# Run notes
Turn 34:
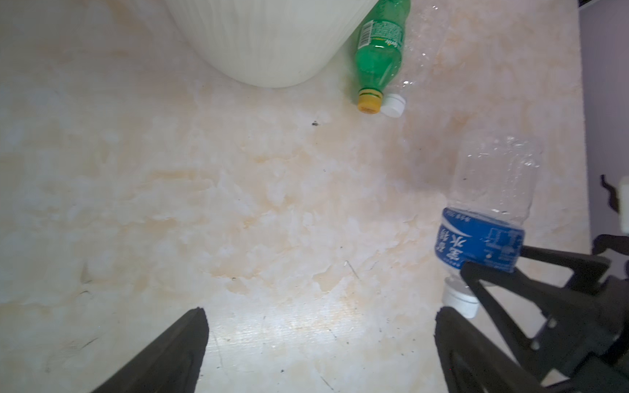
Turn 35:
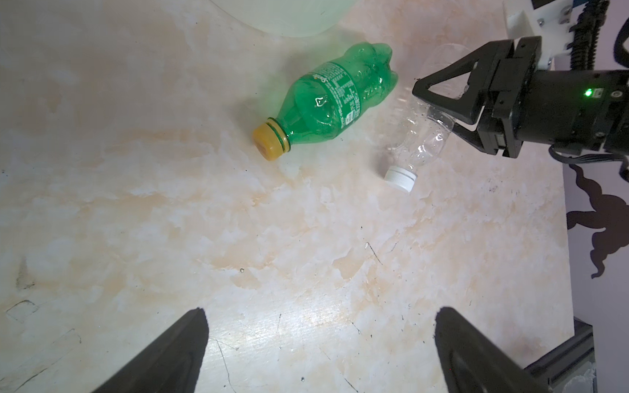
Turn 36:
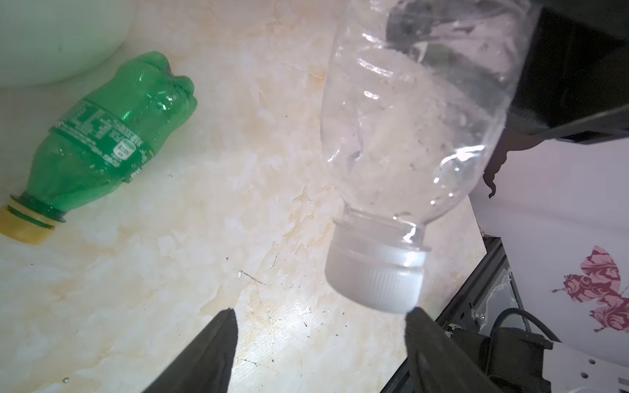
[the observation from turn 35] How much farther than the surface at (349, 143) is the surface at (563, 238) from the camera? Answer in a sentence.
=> My estimate is 22.1 cm.
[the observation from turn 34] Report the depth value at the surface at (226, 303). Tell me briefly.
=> Depth: 29.3 cm.
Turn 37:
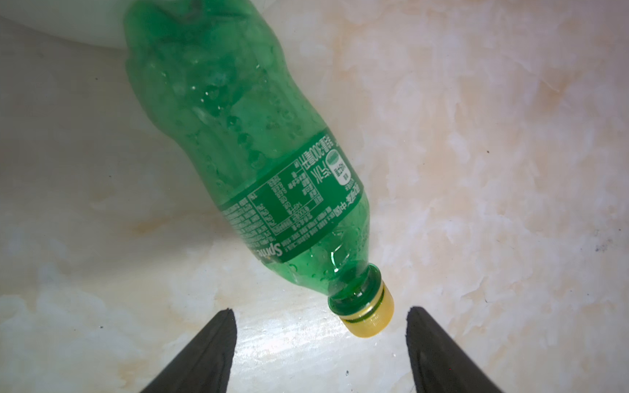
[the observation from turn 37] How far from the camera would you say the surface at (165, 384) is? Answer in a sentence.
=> The camera is 6.3 cm from the surface at (165, 384).
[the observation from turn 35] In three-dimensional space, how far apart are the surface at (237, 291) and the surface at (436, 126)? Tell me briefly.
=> Around 26.9 cm, point to point.
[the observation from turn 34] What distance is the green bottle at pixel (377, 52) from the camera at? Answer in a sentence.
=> I'd say 28.9 cm.
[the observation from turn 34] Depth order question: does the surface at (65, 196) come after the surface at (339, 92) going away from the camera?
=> no
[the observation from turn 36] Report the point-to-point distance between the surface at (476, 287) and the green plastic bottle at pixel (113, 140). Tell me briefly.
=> About 63.2 cm.
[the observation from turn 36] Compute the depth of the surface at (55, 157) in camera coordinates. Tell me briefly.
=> 17.0 cm or so.
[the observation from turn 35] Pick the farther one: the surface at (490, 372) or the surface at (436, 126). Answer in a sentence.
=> The surface at (436, 126) sits farther back.
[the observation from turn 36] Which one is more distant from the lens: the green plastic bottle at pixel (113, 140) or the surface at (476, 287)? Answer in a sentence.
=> It would be the surface at (476, 287).
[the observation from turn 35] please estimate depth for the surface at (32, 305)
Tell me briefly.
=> 17.4 cm or so.
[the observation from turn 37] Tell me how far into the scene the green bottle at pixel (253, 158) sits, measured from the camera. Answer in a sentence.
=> I'd estimate 9.2 cm.
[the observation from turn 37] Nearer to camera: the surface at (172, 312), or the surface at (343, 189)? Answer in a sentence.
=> Pretty sure it's the surface at (343, 189).
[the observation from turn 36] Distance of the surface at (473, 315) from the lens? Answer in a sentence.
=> The surface at (473, 315) sits about 48.9 cm away.
